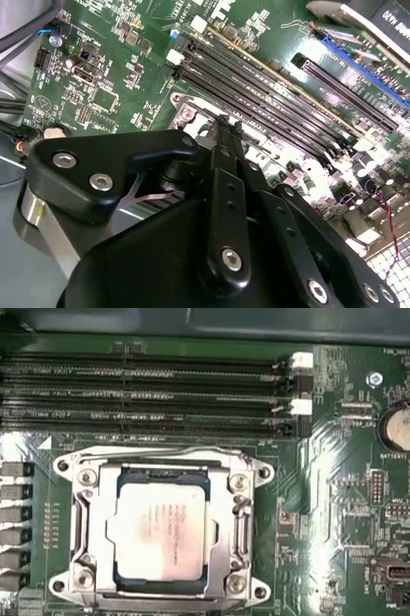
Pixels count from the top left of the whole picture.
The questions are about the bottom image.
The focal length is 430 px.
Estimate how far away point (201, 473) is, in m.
0.196
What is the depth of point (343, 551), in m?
0.202
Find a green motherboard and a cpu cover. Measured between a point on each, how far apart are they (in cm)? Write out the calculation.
Green motherboard: pixel (351, 494), depth ~ 20.3 cm
Cpu cover: pixel (242, 515), depth ~ 19.5 cm
Gap in the image plane ~ 5.4 cm
Depth gap = 20.3 - 19.5 = 0.8 cm
Distance = sqrt(gap in the image plane**2 + depth gap**2) = sqrt(5.4**2 + 0.8**2) = 5.5 cm
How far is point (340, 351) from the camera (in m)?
0.204
